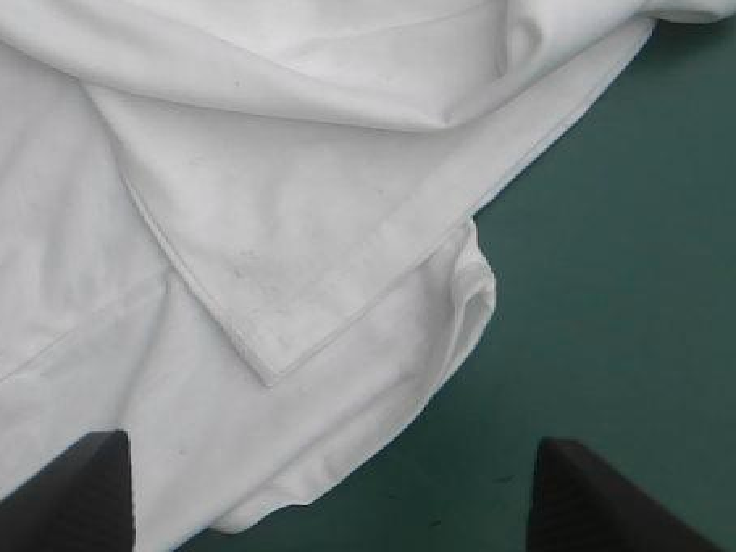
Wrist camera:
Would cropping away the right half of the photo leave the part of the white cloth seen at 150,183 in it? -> yes
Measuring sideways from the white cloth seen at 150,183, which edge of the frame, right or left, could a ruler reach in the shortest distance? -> left
